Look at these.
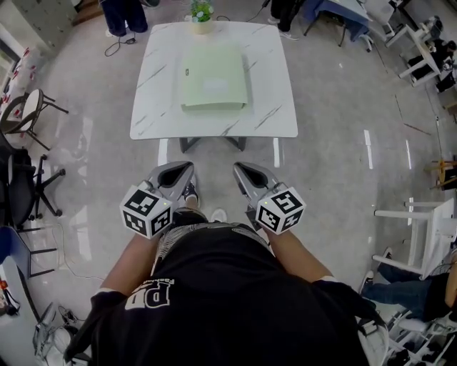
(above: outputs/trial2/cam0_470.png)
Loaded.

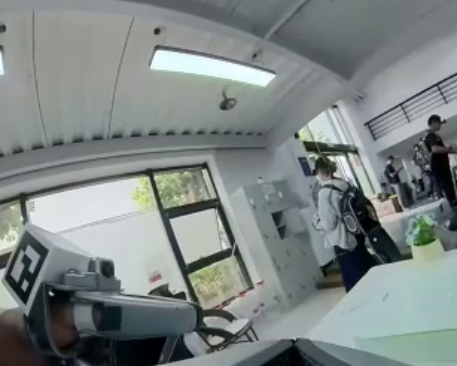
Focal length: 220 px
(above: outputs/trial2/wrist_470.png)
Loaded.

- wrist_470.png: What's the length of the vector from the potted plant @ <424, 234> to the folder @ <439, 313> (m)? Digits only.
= 0.44
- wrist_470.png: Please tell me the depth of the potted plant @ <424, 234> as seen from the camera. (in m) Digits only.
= 0.54
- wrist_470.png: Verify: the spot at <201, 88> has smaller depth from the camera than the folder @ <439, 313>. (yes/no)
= No
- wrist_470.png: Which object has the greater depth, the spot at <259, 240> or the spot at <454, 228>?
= spot at <259, 240>
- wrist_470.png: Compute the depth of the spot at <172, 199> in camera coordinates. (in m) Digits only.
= 3.49
